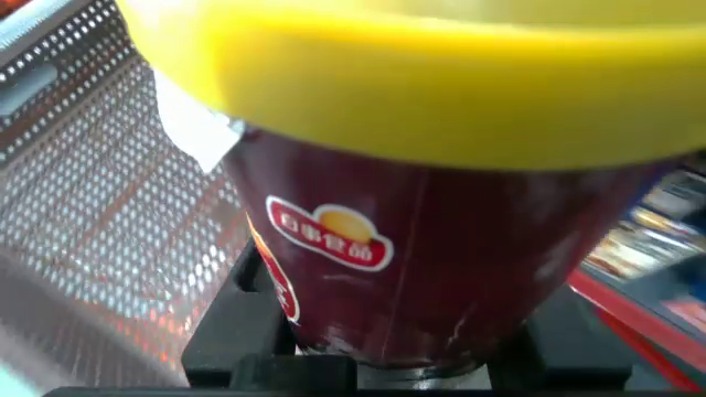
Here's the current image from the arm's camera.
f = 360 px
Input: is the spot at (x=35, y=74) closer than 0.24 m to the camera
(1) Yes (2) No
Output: (2) No
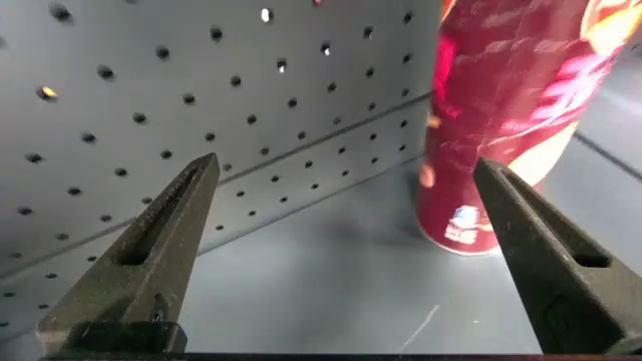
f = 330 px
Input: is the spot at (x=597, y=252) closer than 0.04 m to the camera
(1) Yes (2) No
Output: (2) No
